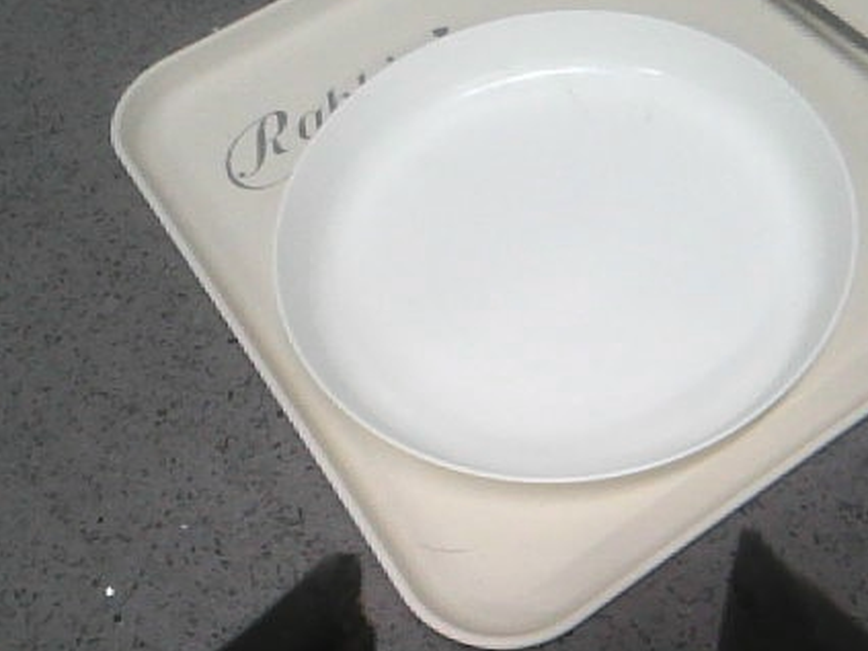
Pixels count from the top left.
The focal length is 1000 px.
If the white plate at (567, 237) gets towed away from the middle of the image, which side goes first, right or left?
right
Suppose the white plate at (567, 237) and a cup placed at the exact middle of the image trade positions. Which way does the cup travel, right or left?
right
